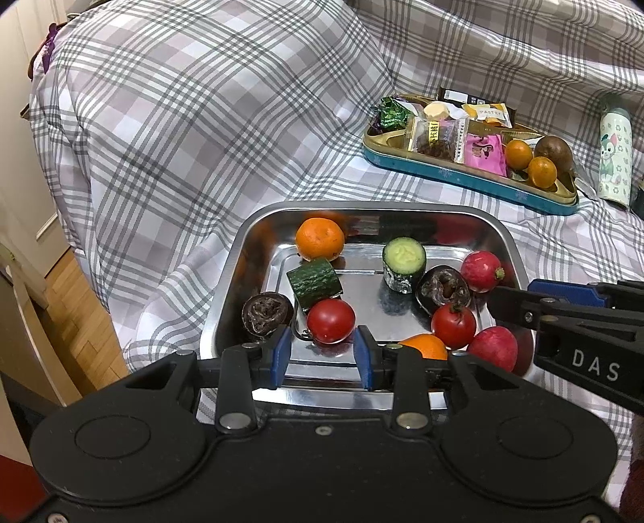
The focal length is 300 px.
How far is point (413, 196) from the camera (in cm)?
33.0
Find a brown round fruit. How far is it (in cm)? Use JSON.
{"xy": [556, 151], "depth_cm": 28.4}
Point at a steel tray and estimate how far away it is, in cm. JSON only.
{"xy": [499, 233], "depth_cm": 24.4}
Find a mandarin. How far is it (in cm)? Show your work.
Position in the image: (320, 244)
Edge pixels: (295, 239), (345, 239)
Size in the image = 345 − 295 = 50 px
Physical size ≈ 4.4 cm
Depth = focal length × physical size ÷ size in the image = 300 × 4.4 ÷ 50 = 26.4 cm
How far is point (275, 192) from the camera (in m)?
0.352
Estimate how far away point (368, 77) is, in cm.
41.8
